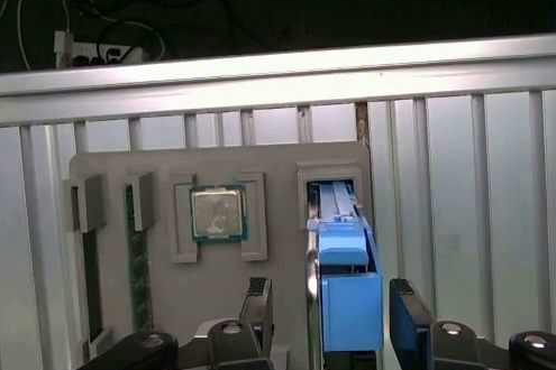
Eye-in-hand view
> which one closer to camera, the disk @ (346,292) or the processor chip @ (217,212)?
disk
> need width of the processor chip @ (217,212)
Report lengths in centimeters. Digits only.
3.7
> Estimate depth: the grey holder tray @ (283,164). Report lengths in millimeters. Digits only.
303
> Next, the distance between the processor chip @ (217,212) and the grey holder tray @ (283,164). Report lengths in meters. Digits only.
0.054
